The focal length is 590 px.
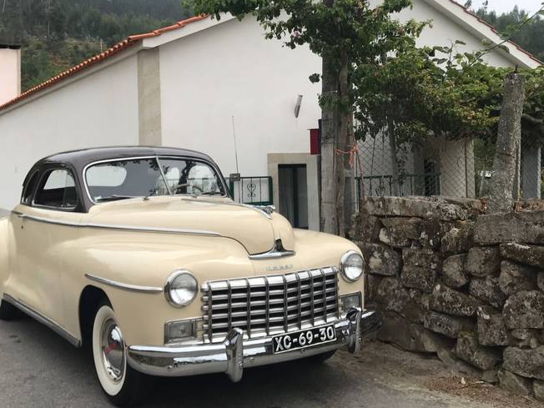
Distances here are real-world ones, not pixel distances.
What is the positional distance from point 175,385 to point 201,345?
3.43 feet

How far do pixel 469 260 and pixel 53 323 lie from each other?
3.39 m

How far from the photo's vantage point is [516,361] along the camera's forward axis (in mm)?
4281

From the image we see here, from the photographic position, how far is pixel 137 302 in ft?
12.0

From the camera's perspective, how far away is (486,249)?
453 cm

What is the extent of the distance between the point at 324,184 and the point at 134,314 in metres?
3.06

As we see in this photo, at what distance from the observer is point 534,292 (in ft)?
13.7

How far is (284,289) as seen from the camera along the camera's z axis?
3907mm

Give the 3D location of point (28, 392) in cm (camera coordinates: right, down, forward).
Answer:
(-180, 139, 437)

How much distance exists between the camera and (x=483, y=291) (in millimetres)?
4539

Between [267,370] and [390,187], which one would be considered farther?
[390,187]

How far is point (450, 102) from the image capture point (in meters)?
7.71

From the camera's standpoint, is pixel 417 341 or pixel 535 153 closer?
pixel 417 341

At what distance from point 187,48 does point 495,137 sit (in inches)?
199

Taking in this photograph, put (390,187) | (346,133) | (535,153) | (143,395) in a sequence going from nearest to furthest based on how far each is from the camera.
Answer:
(143,395) < (346,133) < (535,153) < (390,187)

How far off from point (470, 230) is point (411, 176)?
4.66 meters

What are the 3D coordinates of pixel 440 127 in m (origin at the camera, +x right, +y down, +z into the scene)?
(2.30, -1.05, 8.09)

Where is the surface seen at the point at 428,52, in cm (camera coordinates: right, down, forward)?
(221, -215, 831)

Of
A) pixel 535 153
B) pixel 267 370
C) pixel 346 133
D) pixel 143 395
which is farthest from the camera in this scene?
pixel 535 153

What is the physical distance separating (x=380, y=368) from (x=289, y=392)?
3.15ft

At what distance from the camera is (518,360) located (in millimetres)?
4261

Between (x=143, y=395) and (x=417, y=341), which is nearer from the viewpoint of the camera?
(x=143, y=395)

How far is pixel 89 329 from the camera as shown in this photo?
4.59 metres
